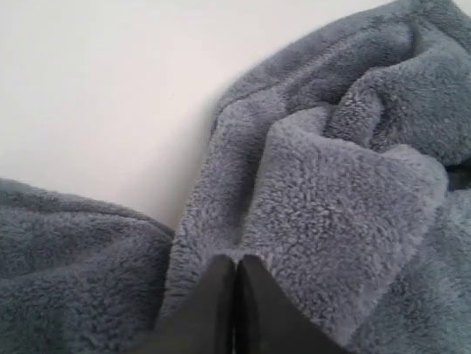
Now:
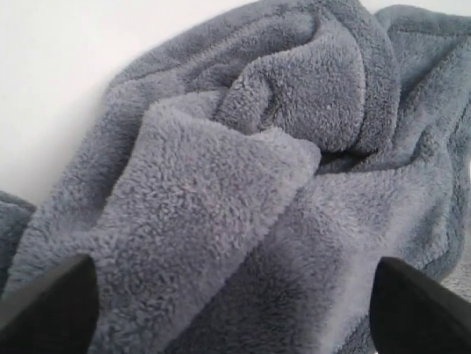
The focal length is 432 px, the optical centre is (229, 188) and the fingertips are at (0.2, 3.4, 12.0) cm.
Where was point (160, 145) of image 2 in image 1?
[297, 166]
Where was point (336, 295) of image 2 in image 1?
out of view
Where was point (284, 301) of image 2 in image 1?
[434, 323]
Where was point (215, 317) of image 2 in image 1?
[364, 336]
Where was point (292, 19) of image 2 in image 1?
[388, 31]
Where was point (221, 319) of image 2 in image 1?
[370, 338]
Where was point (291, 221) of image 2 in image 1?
[432, 240]
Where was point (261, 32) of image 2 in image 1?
[358, 45]
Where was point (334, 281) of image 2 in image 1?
out of view
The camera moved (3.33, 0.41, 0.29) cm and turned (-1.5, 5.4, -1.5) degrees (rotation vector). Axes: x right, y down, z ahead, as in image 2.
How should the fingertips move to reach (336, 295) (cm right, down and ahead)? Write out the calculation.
Same point in image 1: out of view, so can't triangulate
Estimated depth: about 15.4 cm
Right of the camera = (x - centre x) * depth / focal length = (336 - 229) * 15.4 / 432 = 3.8 cm
Down from the camera = (y - centre y) * depth / focal length = (295 - 188) * 15.4 / 432 = 3.8 cm
Offset = (right, down, depth) - fingertips = (3.8, 3.8, 15.4) - (0.2, 3.4, 12.0) = (3.6, 0.4, 3.4) cm
Between the fingers? no
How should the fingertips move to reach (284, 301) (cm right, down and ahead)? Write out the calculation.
Same point in image 1: (434, 323)
Lens distortion: small
With the camera's turn undone = (434, 323) rotated by (1.5, -5.4, 1.5) degrees = (382, 310)
Disparity in x = 382 - 284 = 98 px
Pixels from centre = 382 - 229 = 153 px
Depth = (focal length * move right - pixels from centre * move ahead) / disparity = (432 * 3.33 - 153 * 0.29) / 98 = (1438.56 - 44.37) / 98 = 1394.19 / 98 = 14.2 cm
Right of the camera = (x - centre x) * depth / focal length = (284 - 229) * 14.2 / 432 = 1.8 cm
Down from the camera = (y - centre y) * depth / focal length = (301 - 188) * 14.2 / 432 = 3.7 cm
Offset = (right, down, depth) - fingertips = (1.8, 3.7, 14.2) - (0.2, 3.4, 12.0) = (1.6, 0.3, 2.2) cm
Between the fingers? no
